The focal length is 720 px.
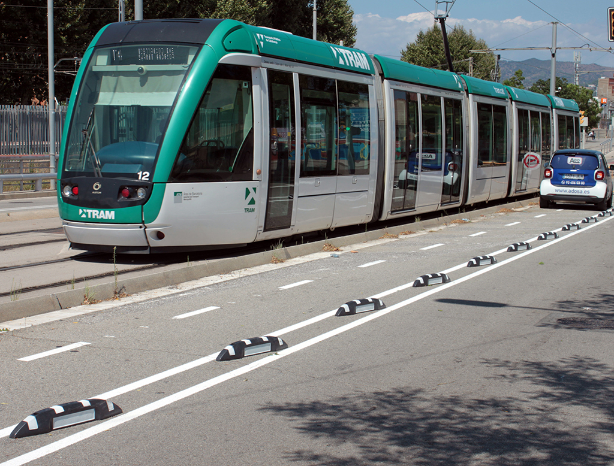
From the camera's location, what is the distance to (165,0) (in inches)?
1523

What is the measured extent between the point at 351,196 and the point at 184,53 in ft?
15.3

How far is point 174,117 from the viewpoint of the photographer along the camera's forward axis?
9.67m

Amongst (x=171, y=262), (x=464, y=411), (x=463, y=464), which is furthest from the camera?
(x=171, y=262)

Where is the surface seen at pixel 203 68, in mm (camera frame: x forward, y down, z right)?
(9914, -2265, -1423)

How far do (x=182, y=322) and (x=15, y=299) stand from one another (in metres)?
1.84

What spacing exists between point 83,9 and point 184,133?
30.8 metres

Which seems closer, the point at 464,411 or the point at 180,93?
the point at 464,411

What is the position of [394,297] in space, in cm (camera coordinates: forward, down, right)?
(870, 78, 106)

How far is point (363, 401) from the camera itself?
16.4 ft

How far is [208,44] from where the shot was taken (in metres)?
10.0

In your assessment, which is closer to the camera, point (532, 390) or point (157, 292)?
point (532, 390)

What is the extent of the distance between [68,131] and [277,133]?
10.1 feet

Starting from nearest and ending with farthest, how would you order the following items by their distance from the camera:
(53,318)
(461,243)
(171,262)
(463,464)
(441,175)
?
(463,464) < (53,318) < (171,262) < (461,243) < (441,175)

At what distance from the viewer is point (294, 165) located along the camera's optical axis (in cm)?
1168

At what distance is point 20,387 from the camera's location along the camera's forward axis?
5.18m

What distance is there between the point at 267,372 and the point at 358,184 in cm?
847

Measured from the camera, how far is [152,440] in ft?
14.0

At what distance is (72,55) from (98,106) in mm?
30850

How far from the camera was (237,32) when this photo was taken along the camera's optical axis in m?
10.5

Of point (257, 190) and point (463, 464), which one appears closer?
point (463, 464)

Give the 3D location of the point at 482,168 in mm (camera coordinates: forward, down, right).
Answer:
(20422, -1827, 4971)

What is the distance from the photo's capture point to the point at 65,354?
6074 mm
